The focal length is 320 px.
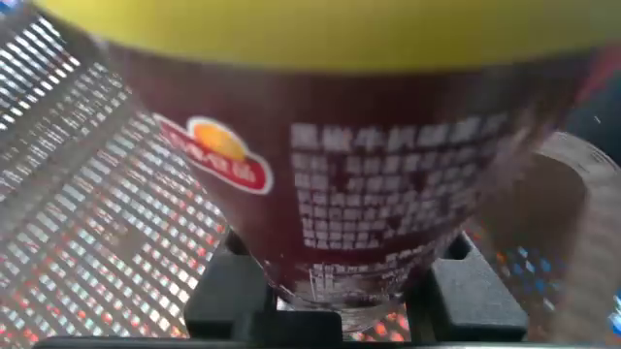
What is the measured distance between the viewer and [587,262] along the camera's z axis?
0.483 feet

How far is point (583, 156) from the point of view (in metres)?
0.16

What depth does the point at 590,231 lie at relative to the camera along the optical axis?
154 mm

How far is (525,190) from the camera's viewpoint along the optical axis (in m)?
0.18

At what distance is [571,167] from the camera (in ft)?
0.54

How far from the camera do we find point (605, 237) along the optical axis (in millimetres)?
149

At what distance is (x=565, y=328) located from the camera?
14.1 centimetres

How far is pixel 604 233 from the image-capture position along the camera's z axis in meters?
0.15

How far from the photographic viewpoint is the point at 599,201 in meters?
0.16
